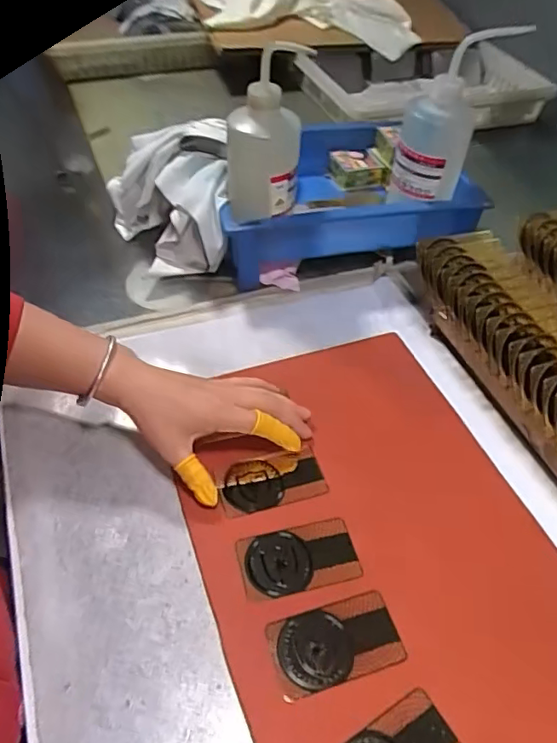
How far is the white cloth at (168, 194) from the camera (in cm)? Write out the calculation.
Endpoints: (169, 126), (169, 277)
Physical size ≈ 17.9 cm
Apparent size = 277 − 126 = 151 px
Focal length ≈ 560 px
Distance from the camera = focal length × physical size / apparent size = 560 × 17.9 / 151 = 66.4 cm
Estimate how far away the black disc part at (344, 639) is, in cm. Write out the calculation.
Endpoints: (274, 665), (394, 624)
Physical size ≈ 8.7 cm
Apparent size = √((394 − 274)² + (665 − 624)²) = 127 px
Distance from the camera = focal length × physical size / apparent size = 560 × 8.7 / 127 = 38.4 cm
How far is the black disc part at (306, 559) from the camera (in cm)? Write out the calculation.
Endpoints: (241, 575), (354, 545)
Physical size ≈ 8.7 cm
Apparent size = √((354 − 241)² + (575 − 545)²) = 117 px
Distance from the camera = focal length × physical size / apparent size = 560 × 8.7 / 117 = 41.6 cm
